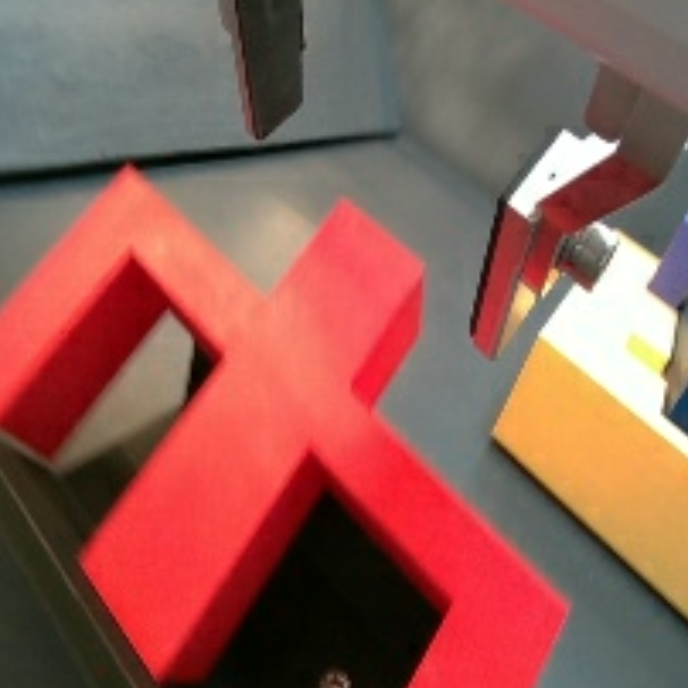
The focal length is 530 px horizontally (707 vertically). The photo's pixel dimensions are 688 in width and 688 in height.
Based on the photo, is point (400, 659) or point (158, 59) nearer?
point (400, 659)

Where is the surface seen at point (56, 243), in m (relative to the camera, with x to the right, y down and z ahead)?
(-0.139, -0.037, 0.255)

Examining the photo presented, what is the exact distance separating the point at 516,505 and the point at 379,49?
43.6 cm

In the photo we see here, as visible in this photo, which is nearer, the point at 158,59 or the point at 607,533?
the point at 607,533

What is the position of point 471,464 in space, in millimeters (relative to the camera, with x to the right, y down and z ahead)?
(63, 45, 263)

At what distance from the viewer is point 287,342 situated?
0.143 metres

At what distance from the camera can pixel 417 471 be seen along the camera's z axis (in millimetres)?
128

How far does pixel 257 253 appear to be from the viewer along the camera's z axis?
1.042 ft

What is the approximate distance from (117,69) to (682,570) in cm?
36.2

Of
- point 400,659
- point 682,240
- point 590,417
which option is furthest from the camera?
point 682,240

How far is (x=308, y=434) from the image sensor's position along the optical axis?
0.134 m

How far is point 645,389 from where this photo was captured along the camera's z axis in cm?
25.4

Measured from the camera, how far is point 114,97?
0.314m

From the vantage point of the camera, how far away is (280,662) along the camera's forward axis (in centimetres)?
15.8

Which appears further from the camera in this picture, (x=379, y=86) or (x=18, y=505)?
(x=379, y=86)

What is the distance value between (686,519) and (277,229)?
0.824ft

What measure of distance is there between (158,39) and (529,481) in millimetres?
307

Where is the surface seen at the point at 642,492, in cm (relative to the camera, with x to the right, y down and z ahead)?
(13.5, 5.0, 24.0)

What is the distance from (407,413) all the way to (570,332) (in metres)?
0.087

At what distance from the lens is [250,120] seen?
0.530 feet

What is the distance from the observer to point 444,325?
13.57 inches

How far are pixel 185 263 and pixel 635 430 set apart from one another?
0.656 ft

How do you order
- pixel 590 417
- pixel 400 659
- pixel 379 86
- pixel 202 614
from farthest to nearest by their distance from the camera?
pixel 379 86 → pixel 590 417 → pixel 400 659 → pixel 202 614
